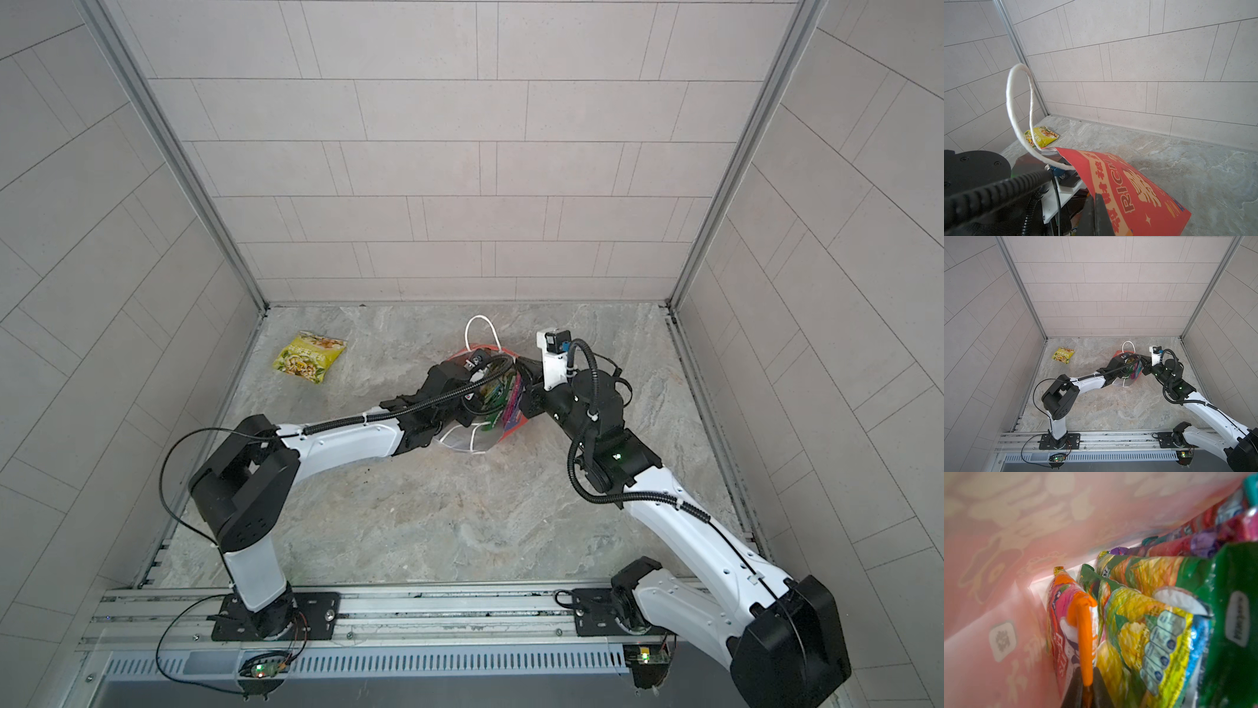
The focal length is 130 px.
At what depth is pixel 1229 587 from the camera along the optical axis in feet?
0.22

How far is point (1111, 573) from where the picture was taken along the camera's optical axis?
0.13m

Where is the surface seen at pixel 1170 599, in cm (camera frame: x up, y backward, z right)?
(-0.5, -7.7, 3.8)

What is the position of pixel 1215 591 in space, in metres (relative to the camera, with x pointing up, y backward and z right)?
(-0.001, -0.068, 0.054)

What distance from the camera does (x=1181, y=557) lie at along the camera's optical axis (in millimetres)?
84

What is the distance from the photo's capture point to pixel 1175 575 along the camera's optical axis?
0.08m

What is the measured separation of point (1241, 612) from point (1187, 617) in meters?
0.02

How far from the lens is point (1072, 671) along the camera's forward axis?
0.295 feet

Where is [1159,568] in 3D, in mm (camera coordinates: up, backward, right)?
(12, -89, 37)

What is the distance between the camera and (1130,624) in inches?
3.27

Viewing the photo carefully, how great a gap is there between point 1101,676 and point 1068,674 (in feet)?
0.11

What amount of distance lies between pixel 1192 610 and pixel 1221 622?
13 mm

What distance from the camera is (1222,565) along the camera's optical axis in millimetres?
68

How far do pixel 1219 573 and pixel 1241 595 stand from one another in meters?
0.01

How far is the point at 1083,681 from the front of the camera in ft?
0.23

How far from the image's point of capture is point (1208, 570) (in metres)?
0.07
